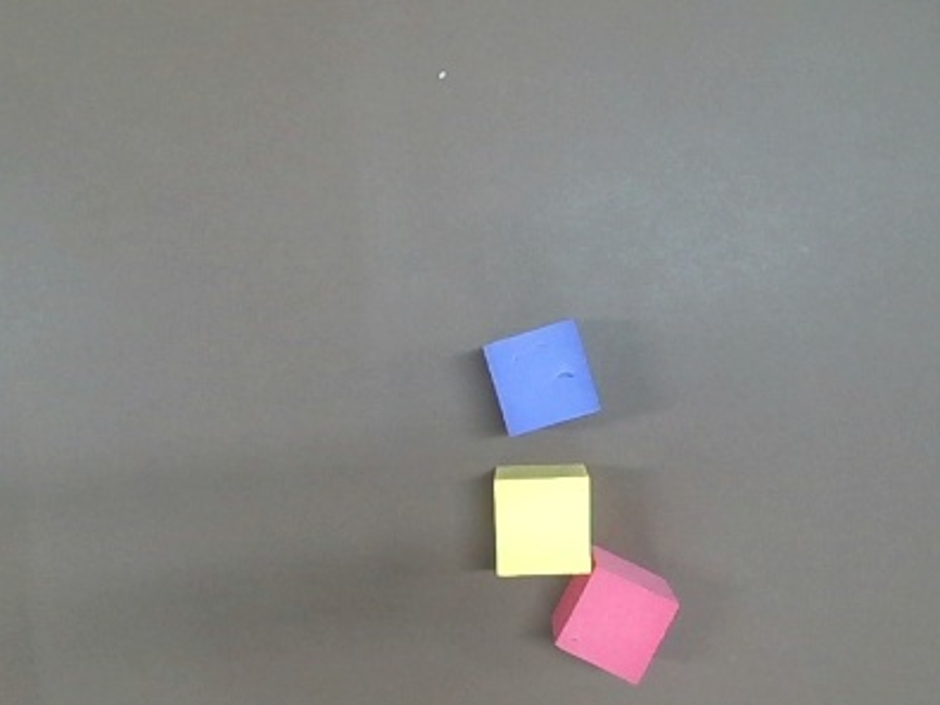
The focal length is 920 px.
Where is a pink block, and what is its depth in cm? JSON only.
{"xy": [613, 613], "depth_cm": 58.6}
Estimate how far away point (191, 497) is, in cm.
64.8
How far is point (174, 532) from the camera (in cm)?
65.1
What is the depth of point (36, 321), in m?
0.643
